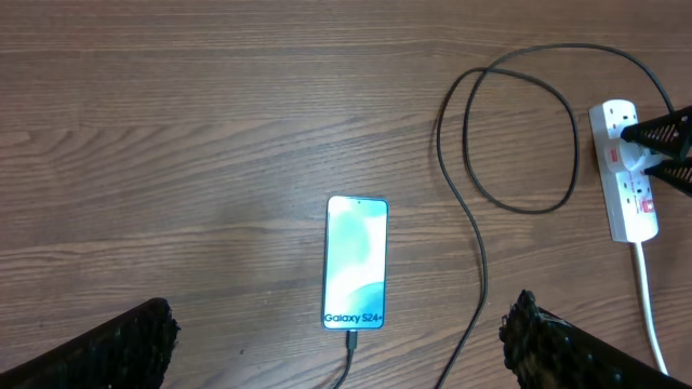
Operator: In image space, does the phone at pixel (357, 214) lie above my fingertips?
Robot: Yes
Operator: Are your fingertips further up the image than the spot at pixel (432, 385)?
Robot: Yes
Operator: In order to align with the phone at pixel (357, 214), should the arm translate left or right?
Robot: Right
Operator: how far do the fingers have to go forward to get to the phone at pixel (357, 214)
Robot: 30.7 cm
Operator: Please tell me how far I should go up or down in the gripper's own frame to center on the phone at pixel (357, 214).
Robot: 14.0 cm down
